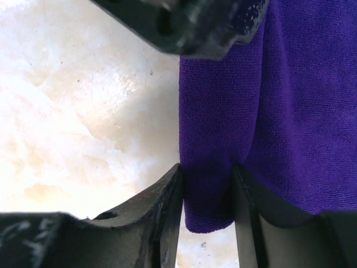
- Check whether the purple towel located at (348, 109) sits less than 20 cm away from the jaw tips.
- yes
